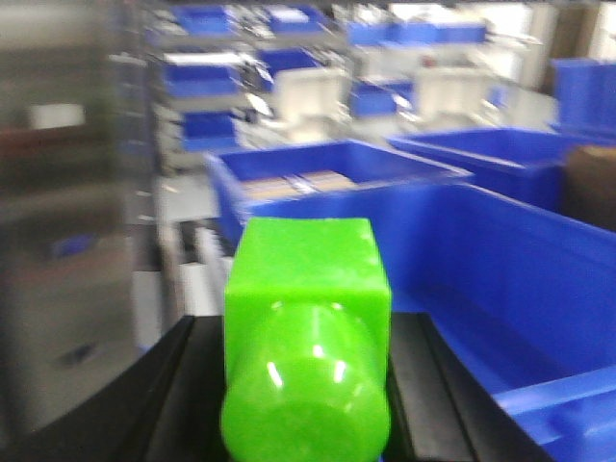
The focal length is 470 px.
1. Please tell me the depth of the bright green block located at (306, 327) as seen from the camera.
Estimated at 8.5 centimetres.
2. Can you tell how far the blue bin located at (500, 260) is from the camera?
I'd say 58.6 centimetres.
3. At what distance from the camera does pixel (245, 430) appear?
Depth: 8.0 centimetres.
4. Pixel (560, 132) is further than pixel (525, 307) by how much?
by 56.4 centimetres
